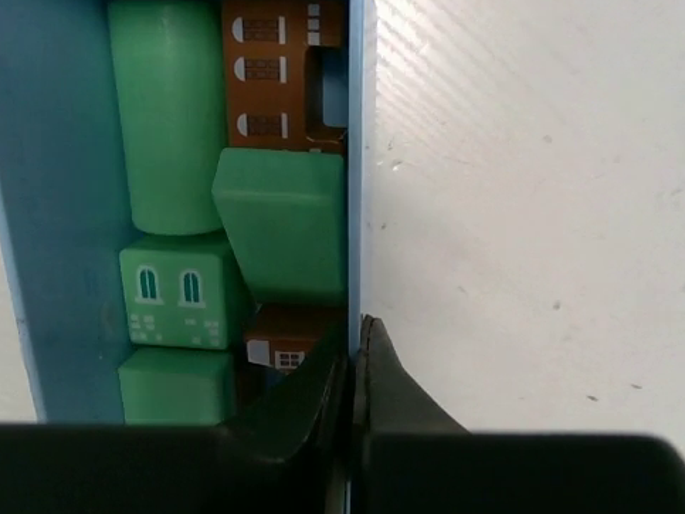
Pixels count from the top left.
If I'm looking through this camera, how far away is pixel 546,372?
Somewhere near 233 millimeters.
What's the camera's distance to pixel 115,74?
It's 139 millimeters away.
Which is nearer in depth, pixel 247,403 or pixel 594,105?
That's pixel 247,403.
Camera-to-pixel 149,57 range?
134 millimeters from the camera.
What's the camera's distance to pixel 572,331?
228 millimeters from the camera.
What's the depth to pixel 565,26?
About 189 millimeters.
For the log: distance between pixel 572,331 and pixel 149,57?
Around 188 millimeters, point to point.
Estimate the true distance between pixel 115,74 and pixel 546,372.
The distance is about 196 millimeters.
